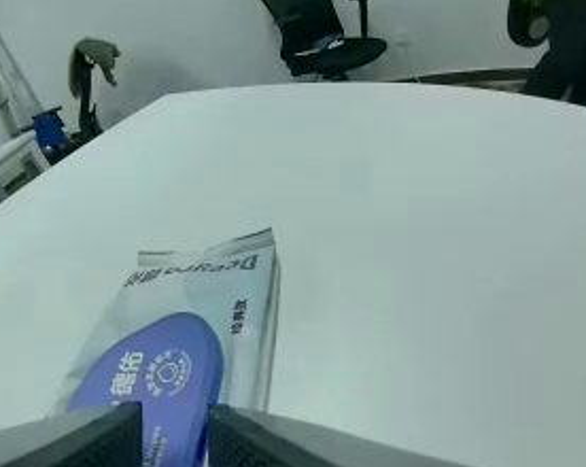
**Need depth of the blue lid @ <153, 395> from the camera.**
11.8 centimeters.

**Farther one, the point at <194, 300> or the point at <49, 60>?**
The point at <49, 60>.

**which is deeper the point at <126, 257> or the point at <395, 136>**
The point at <395, 136>.

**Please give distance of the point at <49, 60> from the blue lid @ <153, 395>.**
333.6 centimeters.

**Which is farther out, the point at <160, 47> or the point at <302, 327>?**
The point at <160, 47>.

